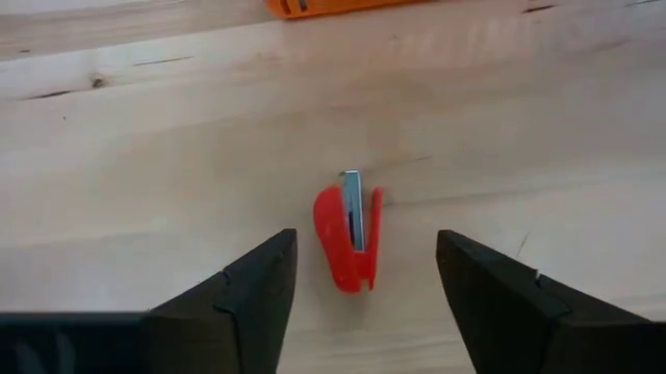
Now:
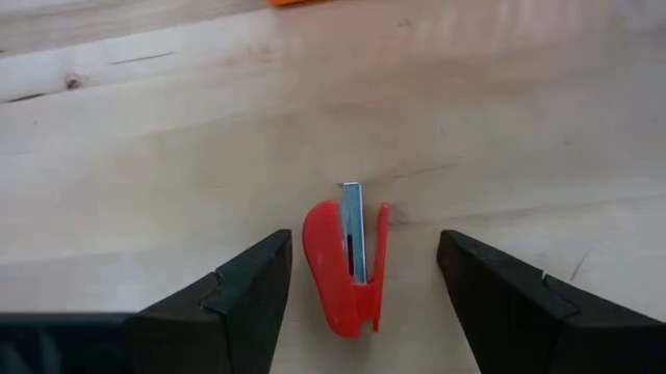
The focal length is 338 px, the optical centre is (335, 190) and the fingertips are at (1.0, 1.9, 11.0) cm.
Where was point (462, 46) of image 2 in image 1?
[440, 60]
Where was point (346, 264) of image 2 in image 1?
[348, 236]
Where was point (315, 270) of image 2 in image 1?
[325, 239]
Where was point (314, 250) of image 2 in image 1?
[323, 224]
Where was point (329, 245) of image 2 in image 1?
[334, 222]
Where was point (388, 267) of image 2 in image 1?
[382, 238]
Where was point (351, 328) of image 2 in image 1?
[352, 285]
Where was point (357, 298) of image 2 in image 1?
[357, 262]
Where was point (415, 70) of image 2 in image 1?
[402, 78]
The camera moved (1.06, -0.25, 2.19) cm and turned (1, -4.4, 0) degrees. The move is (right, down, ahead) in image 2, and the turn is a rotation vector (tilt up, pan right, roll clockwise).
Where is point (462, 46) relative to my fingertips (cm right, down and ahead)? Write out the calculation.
Same point in image 1: (440, 60)
Lens distortion: small
Without the rotation = (440, 60) rotated by (-1, 4.4, 0) degrees = (468, 63)
Disparity in y = 63 - 46 = 17 px
Pixels from centre = 63 - 190 = -127 px
Depth = (focal length * move down - pixels from centre * move ahead) / disparity = (338 * (-0.25) - (-127) * 2.19) / 17 = (-84.5 - (-278.13)) / 17 = 193.63 / 17 = 11.4 cm
Right of the camera = (x - centre x) * depth / focal length = (462 - 335) * 11.4 / 338 = 4.3 cm
Down from the camera = (y - centre y) * depth / focal length = (46 - 190) * 11.4 / 338 = -4.9 cm
From the fingertips = (right, down, depth) - fingertips = (4.3, -4.9, 11.4) - (1.0, 1.9, 11.0) = (3.3, -6.8, 0.4) cm
If I closed now, would that point be between the fingertips? no
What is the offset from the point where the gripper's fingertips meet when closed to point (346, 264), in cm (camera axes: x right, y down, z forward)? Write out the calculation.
Same point in image 1: (348, 236)
Lens distortion: small
Without the rotation = (348, 236) rotated by (-1, 4.4, 0) degrees = (374, 242)
Disparity in x = 374 - 346 = 28 px
Pixels from centre = 374 - 335 = 39 px
Depth = (focal length * move right - pixels from centre * move ahead) / disparity = (338 * 1.06 - 39 * 2.19) / 28 = (358.28 - 85.41) / 28 = 272.87 / 28 = 9.7 cm
Right of the camera = (x - centre x) * depth / focal length = (346 - 335) * 9.7 / 338 = 0.3 cm
Down from the camera = (y - centre y) * depth / focal length = (264 - 190) * 9.7 / 338 = 2.1 cm
From the fingertips = (right, down, depth) - fingertips = (0.3, 2.1, 9.7) - (1.0, 1.9, 11.0) = (-0.7, 0.2, -1.3) cm
If I closed now, would that point be between the fingertips? yes
